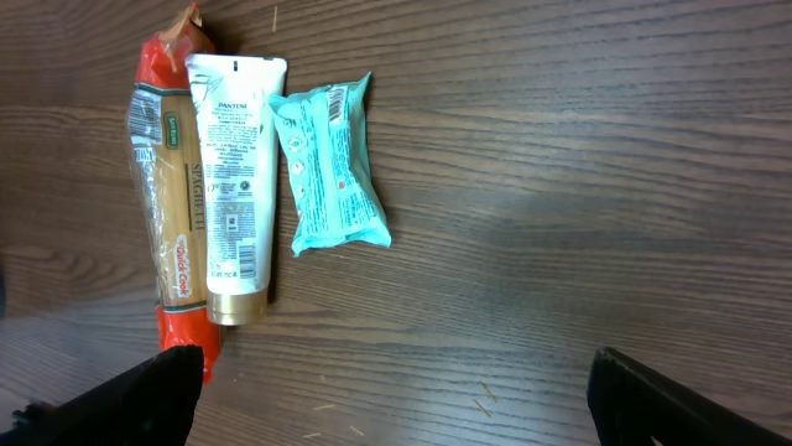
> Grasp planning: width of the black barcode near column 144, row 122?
2.5cm
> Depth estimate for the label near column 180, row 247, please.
32.2cm
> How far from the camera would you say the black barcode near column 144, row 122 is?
30.9cm
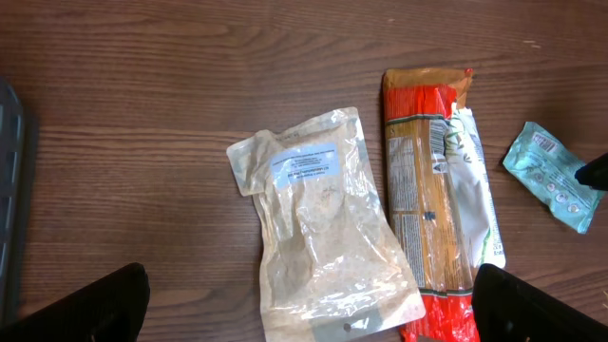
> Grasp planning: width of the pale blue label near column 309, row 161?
3.2cm
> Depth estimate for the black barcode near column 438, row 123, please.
31.3cm
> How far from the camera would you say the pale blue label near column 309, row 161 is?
31.2cm
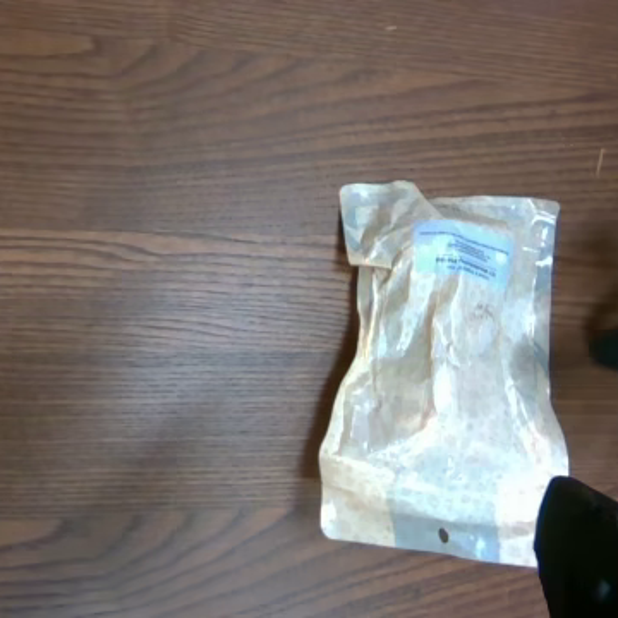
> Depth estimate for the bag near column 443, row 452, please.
30.9cm
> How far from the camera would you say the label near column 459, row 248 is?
33.2cm
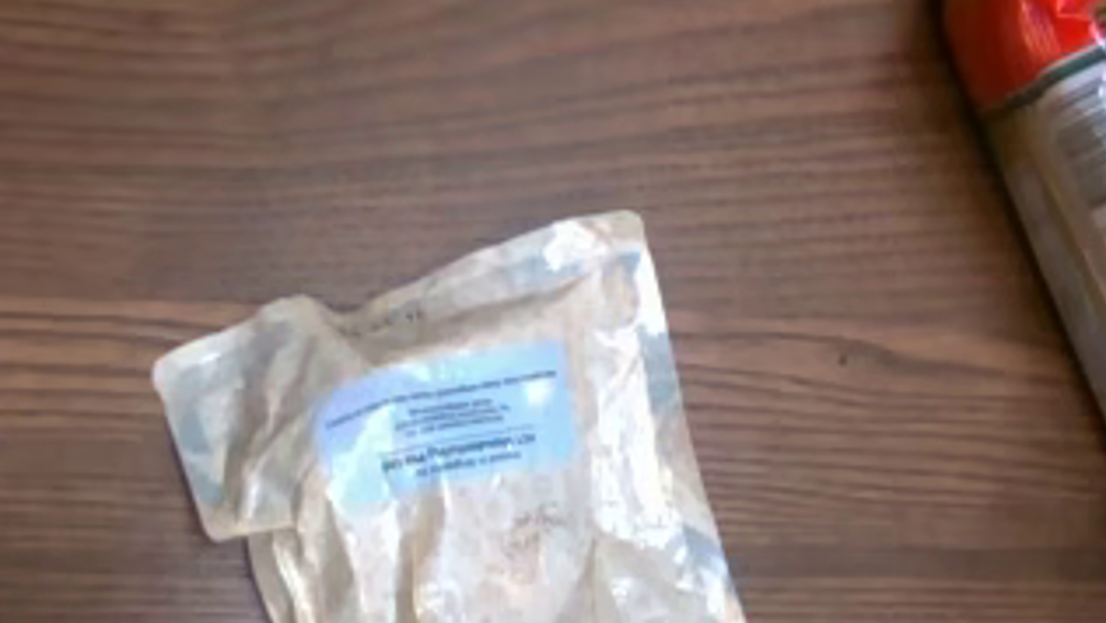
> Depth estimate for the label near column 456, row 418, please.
30.7cm
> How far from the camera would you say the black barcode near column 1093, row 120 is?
34.1cm
